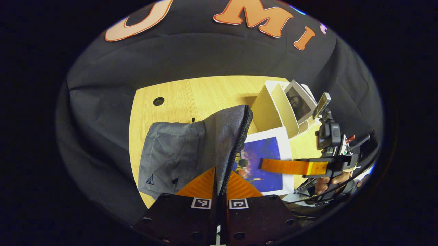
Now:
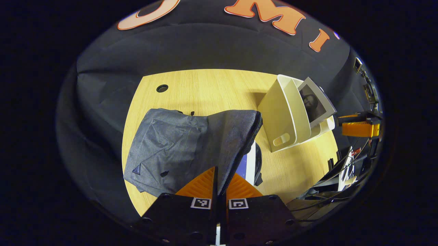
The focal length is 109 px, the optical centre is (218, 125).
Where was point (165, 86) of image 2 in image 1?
[161, 99]
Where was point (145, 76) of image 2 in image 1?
[139, 89]
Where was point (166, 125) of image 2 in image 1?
[170, 136]
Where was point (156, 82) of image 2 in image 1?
[152, 95]
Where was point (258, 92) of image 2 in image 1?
[249, 96]
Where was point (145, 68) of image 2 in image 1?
[138, 81]
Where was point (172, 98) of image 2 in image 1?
[170, 110]
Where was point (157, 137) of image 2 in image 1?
[164, 148]
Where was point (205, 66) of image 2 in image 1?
[196, 75]
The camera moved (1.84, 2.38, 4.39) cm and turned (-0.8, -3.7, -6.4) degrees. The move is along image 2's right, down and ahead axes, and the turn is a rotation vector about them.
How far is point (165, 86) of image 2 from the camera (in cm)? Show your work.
Same point in image 1: (161, 99)
Lens distortion: too large to triangulate
Depth ≈ 44.3 cm
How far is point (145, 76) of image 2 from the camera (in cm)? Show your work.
Same point in image 1: (139, 89)
Lens distortion: too large to triangulate
Depth ≈ 46.7 cm
